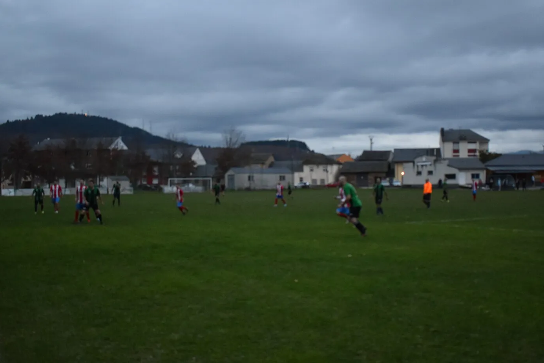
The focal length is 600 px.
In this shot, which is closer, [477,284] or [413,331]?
[413,331]

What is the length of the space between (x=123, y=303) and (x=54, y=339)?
1.85 metres

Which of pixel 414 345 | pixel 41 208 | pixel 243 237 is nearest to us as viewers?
pixel 414 345

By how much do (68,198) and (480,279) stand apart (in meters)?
58.5

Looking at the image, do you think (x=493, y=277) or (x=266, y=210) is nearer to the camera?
(x=493, y=277)

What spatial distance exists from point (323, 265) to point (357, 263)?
2.45 feet

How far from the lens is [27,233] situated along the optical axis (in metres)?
20.9

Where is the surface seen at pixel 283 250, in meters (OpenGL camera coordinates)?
(0.27, -1.66, -14.30)

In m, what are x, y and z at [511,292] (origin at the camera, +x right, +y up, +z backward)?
(3.63, -1.69, -8.87)

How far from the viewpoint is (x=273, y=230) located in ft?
66.0

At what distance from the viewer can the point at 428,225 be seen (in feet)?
69.1

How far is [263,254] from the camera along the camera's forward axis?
44.7ft

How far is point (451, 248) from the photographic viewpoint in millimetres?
14148

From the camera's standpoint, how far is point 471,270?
1096 centimetres

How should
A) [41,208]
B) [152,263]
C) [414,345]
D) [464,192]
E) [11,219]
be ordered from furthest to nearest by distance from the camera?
1. [464,192]
2. [41,208]
3. [11,219]
4. [152,263]
5. [414,345]

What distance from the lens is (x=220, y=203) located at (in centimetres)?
4567

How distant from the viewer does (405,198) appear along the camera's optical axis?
49.5m

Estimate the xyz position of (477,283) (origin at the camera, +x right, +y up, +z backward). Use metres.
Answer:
(3.40, -1.68, -9.69)

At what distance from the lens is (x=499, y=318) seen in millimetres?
7322

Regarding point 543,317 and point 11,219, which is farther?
point 11,219

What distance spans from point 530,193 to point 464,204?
2696 cm

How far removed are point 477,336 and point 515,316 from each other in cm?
112

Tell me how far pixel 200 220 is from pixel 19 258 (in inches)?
488
